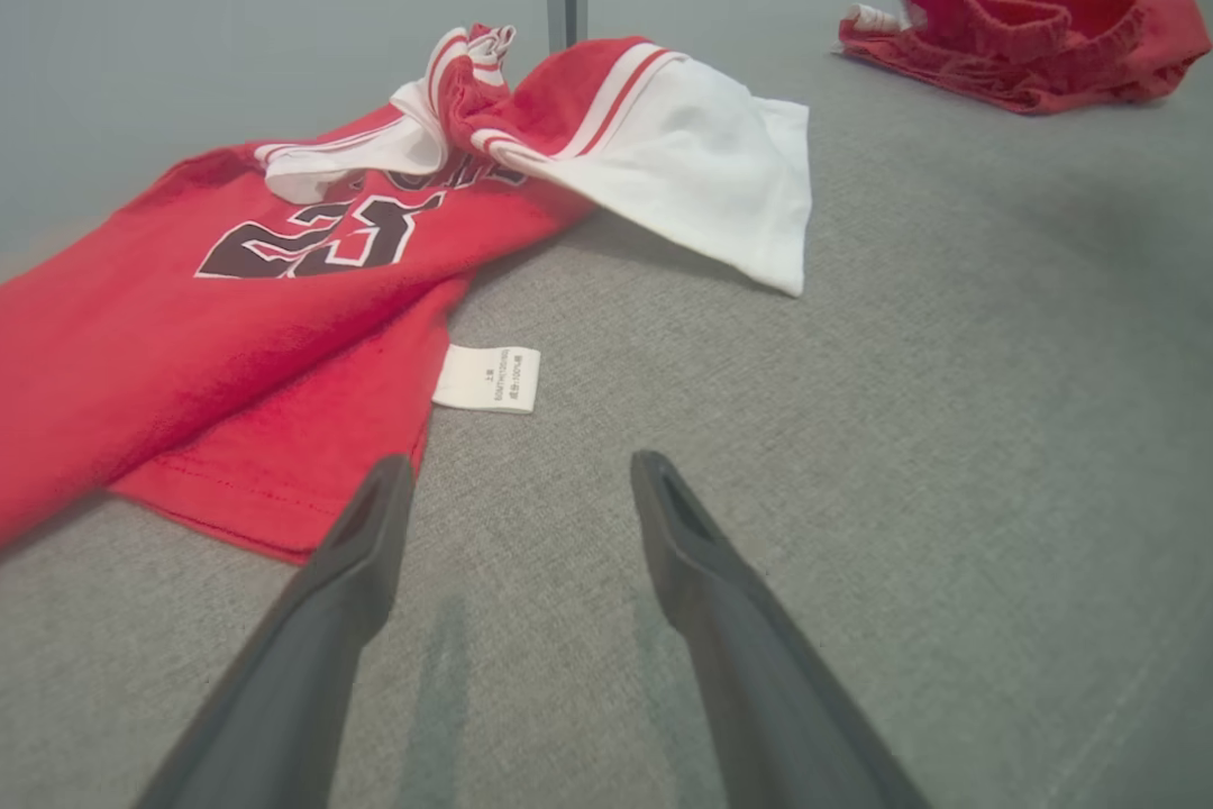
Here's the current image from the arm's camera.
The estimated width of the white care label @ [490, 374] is 0.031 m.
